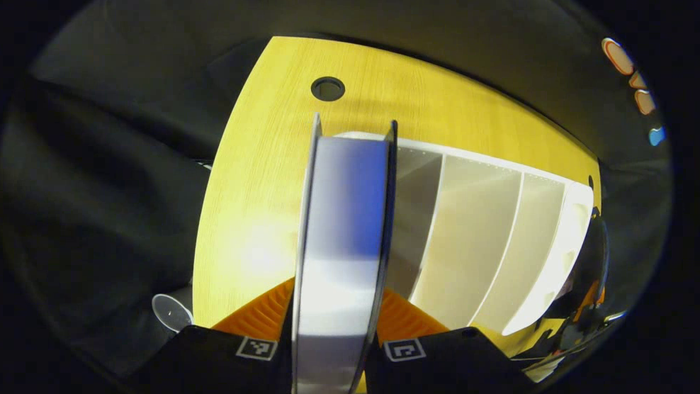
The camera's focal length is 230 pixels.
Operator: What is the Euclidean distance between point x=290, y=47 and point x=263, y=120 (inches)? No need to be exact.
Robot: About 7in apart.
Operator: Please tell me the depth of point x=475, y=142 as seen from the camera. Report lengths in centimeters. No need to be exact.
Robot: Approximately 36cm.
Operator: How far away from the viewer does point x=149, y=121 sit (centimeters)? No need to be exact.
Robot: The depth is 32cm.
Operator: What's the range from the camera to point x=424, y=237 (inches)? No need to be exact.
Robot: 6in.
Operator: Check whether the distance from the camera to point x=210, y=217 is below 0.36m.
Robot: yes
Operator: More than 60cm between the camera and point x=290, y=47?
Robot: no
